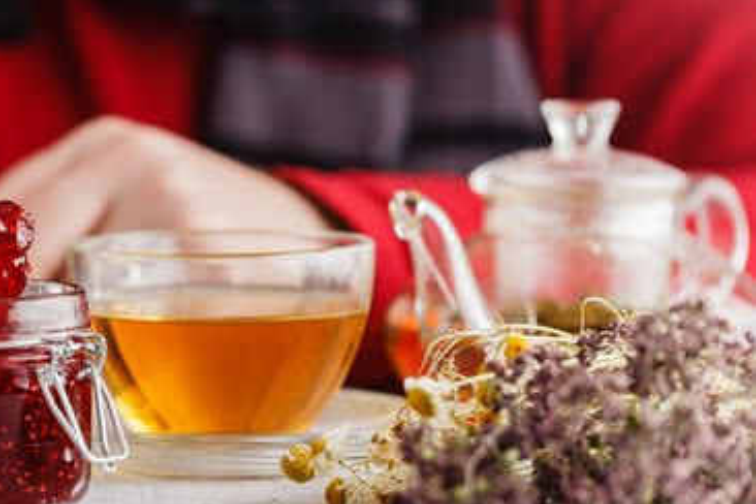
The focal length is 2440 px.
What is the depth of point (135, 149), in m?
1.040
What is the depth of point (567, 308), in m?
0.912
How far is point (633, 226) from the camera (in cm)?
92.8
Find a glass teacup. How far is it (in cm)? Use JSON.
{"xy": [226, 325], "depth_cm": 84.9}
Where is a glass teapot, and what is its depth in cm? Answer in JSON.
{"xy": [564, 236], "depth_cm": 92.6}
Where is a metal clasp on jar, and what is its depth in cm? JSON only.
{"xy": [100, 399], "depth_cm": 79.0}
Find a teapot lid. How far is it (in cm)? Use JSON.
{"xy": [579, 162], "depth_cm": 93.8}
